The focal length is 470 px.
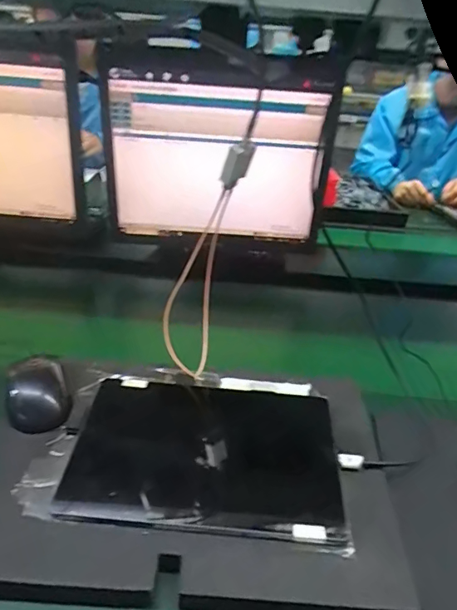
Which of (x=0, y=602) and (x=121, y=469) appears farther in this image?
(x=121, y=469)

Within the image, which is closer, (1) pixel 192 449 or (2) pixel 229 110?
(2) pixel 229 110

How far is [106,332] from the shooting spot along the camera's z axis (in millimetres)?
735

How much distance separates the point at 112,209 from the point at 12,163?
0.204 m

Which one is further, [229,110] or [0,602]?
[229,110]

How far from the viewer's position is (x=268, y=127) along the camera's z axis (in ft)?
2.454

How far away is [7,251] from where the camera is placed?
0.835 meters

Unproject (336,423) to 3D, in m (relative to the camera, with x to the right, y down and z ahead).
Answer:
(0.116, 0.127, 0.505)

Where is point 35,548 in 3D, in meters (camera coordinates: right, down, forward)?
(-0.155, 0.195, 0.378)

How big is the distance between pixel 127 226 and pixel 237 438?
17.24 inches

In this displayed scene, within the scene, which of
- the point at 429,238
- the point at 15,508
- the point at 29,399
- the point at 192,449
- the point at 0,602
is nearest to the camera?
the point at 0,602

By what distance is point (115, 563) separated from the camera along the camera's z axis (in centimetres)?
37.1

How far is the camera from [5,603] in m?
0.361

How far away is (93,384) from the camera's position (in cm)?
52.5

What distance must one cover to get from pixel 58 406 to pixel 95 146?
0.981 m

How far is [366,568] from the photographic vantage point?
37.6 centimetres

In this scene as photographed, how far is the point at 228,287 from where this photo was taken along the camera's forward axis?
828mm

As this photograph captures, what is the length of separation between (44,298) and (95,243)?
137 millimetres

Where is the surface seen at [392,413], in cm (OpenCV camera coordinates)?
(19.4, 12.8, 55.7)

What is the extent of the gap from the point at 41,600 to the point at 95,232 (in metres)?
0.620

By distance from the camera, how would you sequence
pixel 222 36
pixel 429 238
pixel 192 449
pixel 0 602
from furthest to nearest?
1. pixel 429 238
2. pixel 192 449
3. pixel 222 36
4. pixel 0 602

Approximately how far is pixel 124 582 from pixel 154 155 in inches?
22.48

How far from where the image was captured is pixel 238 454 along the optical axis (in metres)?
0.893
